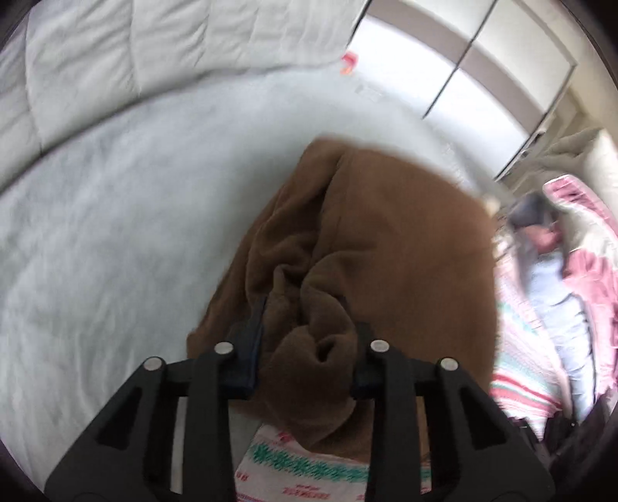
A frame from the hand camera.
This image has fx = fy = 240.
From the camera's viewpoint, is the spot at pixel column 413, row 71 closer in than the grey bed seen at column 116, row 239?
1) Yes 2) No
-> 2
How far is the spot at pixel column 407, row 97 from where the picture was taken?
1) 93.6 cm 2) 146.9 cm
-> 2
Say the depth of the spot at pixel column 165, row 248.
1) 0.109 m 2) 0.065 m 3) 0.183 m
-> 3
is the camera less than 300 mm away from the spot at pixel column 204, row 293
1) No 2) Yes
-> 2
